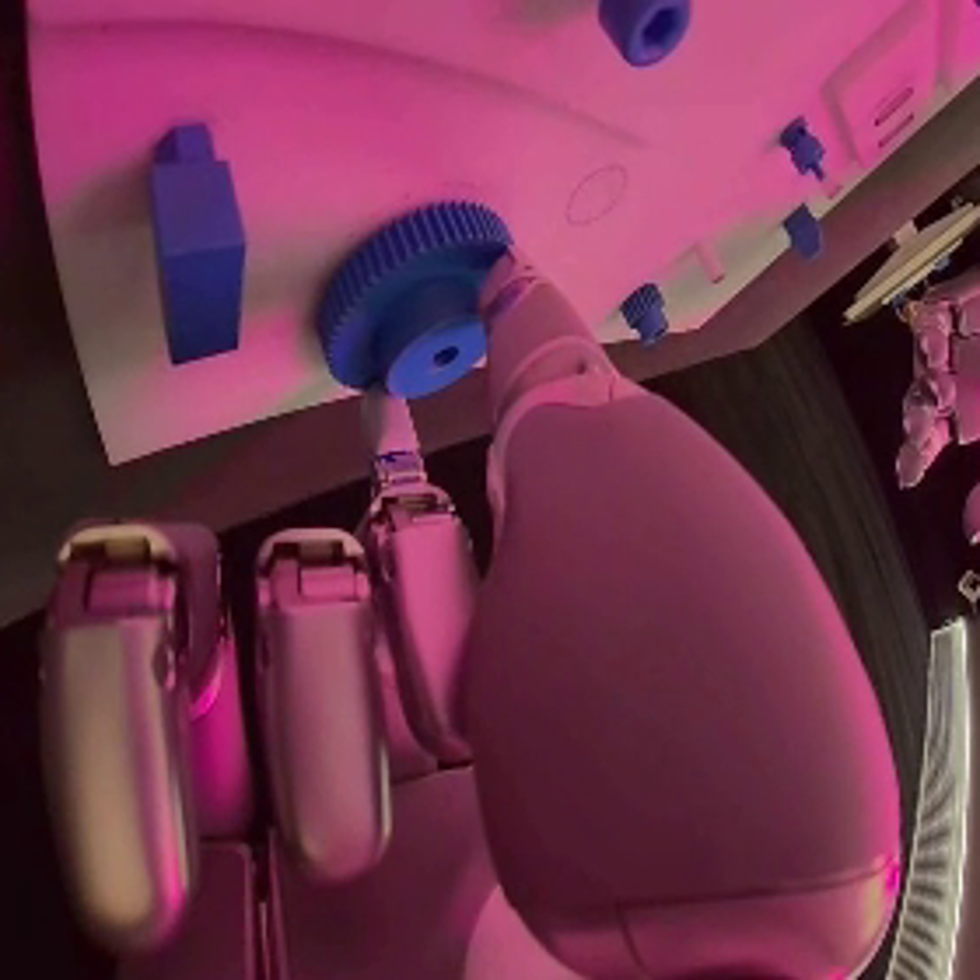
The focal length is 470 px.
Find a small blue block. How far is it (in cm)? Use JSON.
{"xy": [190, 194], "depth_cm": 5.4}
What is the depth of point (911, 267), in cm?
114.2
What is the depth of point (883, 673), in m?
1.40
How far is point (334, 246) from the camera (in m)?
0.10
